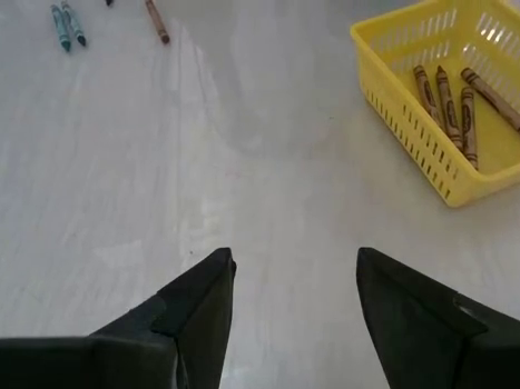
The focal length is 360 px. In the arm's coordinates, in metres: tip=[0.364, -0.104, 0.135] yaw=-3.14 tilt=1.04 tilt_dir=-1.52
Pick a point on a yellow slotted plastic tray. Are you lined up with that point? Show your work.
Yellow slotted plastic tray: pixel (409, 106)
Spot straight below the gripper: (296, 368)
Offset right in the image ≈ 0.079 m
Offset up in the image ≈ 0.137 m
Image right, in the arm's axes = (cos(yaw), sin(yaw)) = (cos(-3.14), sin(-3.14)) = (-1.000, -0.002)
Image up, in the arm's axes = (-sin(yaw), cos(yaw)) = (0.002, -1.000)
Move = offset right · image right + offset up · image up = 0.079 · (-1.000, -0.002) + 0.137 · (0.002, -1.000) = (-0.079, -0.137) m
Target = tip + move = (0.364, -0.104) + (-0.079, -0.137) = (0.285, -0.241) m
Length of the move = √((-0.079)² + (-0.137)²) = 0.158 m
Lined up (within 0.02 m)? 0.158 ≥ 0.02, so no
